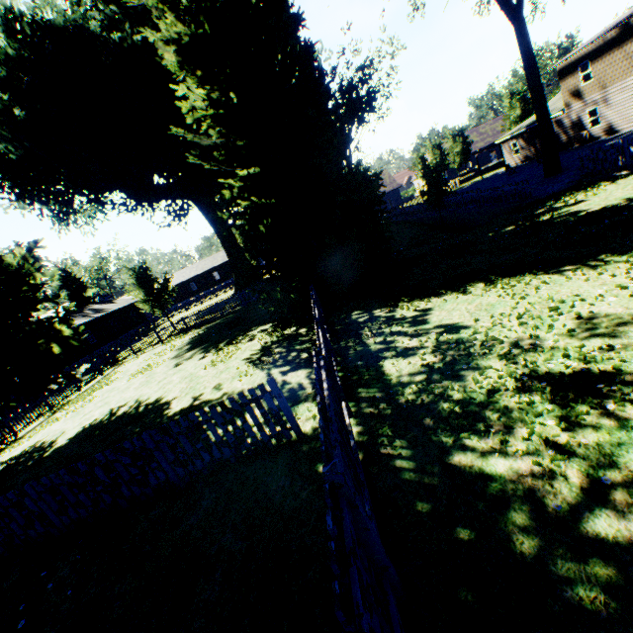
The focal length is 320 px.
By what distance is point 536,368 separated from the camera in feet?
16.1

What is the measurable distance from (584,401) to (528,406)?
603 mm

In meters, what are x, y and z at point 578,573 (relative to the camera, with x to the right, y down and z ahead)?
(2.12, 2.08, 2.57)

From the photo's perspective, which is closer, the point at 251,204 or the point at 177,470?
the point at 177,470

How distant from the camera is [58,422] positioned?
15680mm

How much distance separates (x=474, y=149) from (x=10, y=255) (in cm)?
7282

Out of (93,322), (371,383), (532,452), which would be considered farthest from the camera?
(93,322)

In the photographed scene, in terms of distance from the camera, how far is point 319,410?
3.40 metres

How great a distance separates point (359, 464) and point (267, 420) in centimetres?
216

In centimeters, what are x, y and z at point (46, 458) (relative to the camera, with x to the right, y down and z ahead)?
(-960, 506, 1127)

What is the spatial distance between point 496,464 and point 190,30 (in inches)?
575

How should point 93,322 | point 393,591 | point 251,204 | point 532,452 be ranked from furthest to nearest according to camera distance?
point 93,322 > point 251,204 > point 532,452 > point 393,591

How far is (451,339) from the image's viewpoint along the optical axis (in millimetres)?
6773

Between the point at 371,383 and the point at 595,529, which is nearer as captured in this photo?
the point at 595,529

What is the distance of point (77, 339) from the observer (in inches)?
484

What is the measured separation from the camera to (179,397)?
11.2m

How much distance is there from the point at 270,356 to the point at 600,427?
8.74 meters

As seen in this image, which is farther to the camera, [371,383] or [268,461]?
[371,383]

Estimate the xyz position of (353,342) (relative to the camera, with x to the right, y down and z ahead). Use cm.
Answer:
(104, 74, 891)

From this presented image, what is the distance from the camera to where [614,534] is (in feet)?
8.84

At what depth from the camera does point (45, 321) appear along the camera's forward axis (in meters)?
13.1

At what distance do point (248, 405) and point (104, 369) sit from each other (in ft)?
88.8

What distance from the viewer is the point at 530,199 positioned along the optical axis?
51.2 ft
